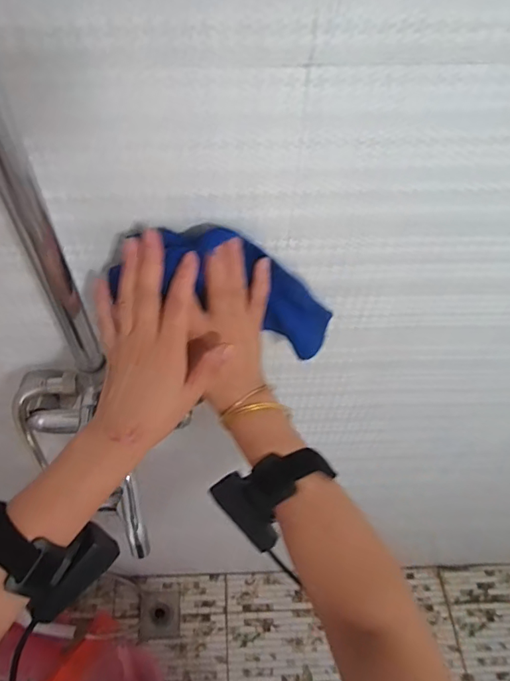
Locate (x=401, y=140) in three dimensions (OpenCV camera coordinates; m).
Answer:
(0.096, -0.132, 0.325)

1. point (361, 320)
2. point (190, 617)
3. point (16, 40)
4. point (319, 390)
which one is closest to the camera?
point (16, 40)

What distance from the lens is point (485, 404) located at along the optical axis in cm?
63.8

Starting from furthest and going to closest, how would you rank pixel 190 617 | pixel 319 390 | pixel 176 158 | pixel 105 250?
pixel 190 617 > pixel 319 390 > pixel 105 250 > pixel 176 158

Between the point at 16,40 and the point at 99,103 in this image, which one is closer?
the point at 16,40

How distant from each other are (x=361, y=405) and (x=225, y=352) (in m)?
0.318

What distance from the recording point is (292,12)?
260 millimetres

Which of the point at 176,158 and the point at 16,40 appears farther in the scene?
the point at 176,158

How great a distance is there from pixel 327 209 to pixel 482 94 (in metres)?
0.118

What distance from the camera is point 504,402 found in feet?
2.070

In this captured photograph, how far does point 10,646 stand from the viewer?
46.96 inches

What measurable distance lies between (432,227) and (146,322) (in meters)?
0.235

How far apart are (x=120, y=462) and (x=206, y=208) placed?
0.195 meters

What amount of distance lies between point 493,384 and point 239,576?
101.4 cm

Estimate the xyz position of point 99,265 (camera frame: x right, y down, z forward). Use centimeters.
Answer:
(-13.0, -6.3, 39.9)

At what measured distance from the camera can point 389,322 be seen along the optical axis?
0.489 metres

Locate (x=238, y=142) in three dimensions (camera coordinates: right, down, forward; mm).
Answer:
(-11, -130, 319)

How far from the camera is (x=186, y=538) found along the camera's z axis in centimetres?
135.2

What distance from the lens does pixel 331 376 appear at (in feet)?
1.843

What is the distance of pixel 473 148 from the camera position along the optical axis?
1.104ft

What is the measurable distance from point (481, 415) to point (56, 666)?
3.766ft

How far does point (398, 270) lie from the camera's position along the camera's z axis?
1.407ft
